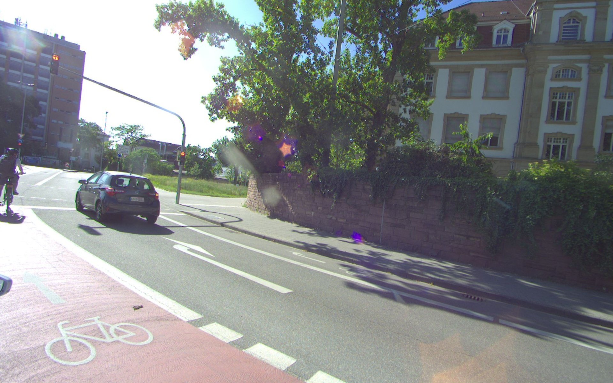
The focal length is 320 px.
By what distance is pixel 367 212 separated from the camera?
472 inches

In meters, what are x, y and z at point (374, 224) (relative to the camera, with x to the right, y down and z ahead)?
(2.47, 0.88, 11.73)

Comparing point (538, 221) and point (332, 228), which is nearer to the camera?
point (538, 221)

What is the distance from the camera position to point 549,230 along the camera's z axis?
848cm

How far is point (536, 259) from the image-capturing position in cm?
855

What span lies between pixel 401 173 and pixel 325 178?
3.50m

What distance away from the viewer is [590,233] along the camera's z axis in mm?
7776

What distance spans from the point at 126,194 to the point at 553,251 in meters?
12.2

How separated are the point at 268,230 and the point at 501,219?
7.69 metres

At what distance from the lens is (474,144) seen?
11871mm

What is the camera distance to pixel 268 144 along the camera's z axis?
18.1 meters

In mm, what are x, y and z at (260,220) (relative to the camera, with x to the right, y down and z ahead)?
(-2300, 940, 15206)

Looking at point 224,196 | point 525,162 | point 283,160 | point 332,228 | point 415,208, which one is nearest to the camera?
point 415,208

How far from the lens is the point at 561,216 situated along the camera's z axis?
8.33m

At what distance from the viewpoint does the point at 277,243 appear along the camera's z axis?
10.4 metres

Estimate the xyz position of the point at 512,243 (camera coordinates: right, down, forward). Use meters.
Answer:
(5.79, 1.17, 8.92)

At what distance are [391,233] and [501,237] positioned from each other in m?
3.41

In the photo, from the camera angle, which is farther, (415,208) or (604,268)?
(415,208)

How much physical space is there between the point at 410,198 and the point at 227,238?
6221 mm

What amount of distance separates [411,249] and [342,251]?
2.73 m

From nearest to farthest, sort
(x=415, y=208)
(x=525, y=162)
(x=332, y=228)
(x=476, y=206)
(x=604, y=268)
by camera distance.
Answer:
1. (x=604, y=268)
2. (x=476, y=206)
3. (x=415, y=208)
4. (x=332, y=228)
5. (x=525, y=162)

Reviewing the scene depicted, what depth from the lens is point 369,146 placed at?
1942 centimetres

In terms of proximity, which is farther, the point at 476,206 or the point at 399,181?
the point at 399,181
